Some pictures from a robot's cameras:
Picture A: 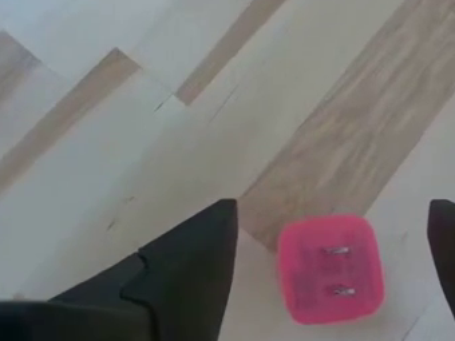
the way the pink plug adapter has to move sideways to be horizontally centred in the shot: left.
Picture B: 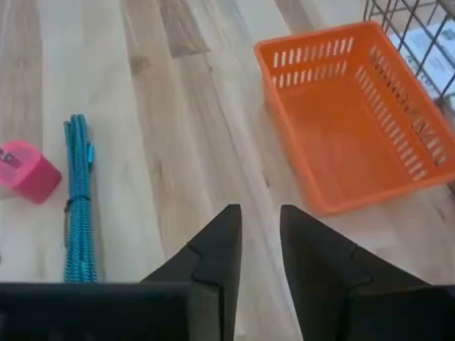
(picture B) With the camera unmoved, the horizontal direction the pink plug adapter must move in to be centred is right.
